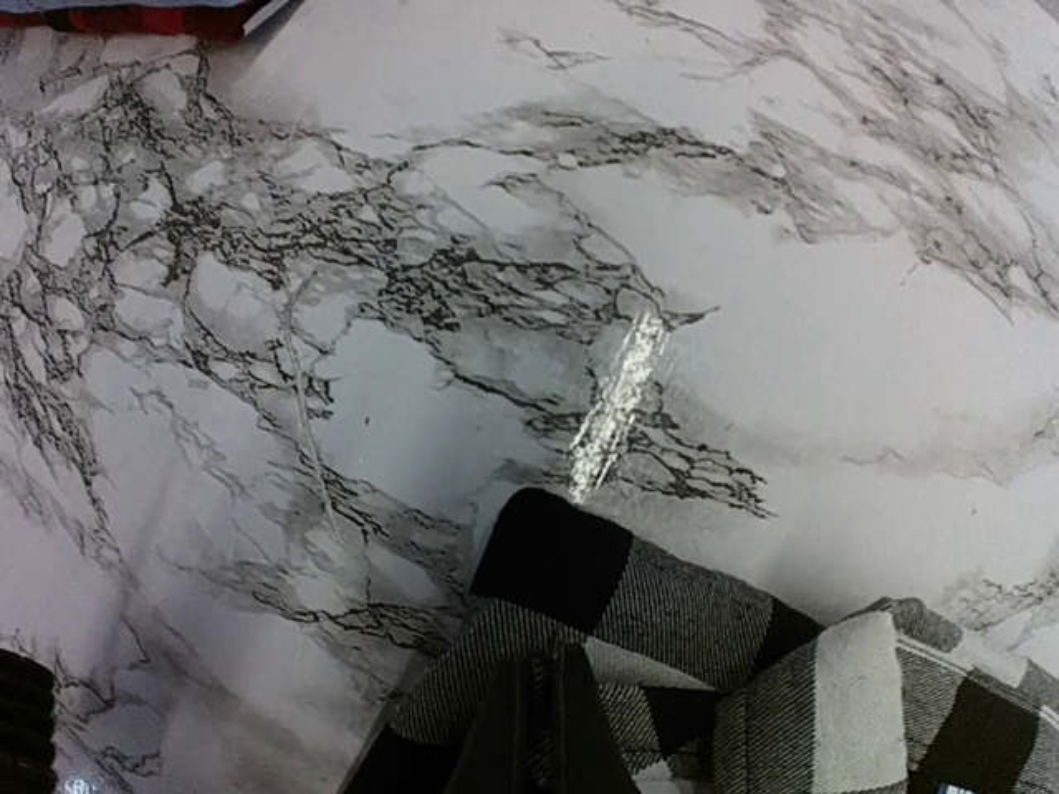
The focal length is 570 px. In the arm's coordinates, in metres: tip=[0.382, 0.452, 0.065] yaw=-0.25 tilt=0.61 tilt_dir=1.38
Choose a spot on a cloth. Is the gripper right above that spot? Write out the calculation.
Cloth: at (730, 690)
Going straight down, the gripper lands at: (527, 620)
Offset right in the picture ≈ 0.050 m
Offset up in the picture ≈ -0.018 m
Picture right, in the arm's axes = (cos(yaw), sin(yaw)) = (cos(-0.25), sin(-0.25)) = (0.969, -0.247)
Picture up, in the arm's axes = (-sin(yaw), cos(yaw)) = (0.247, 0.969)
Move = offset right · picture right + offset up · picture up = 0.050 · (0.969, -0.247) + (-0.018) · (0.247, 0.969) = (0.044, -0.030) m
New position = tip + move = (0.382, 0.452) + (0.044, -0.030) = (0.426, 0.422) m
Distance to move = √(0.044² + (-0.030)²) = 0.053 m
Lined up (within 0.02 m)? 0.053 ≥ 0.02, so no
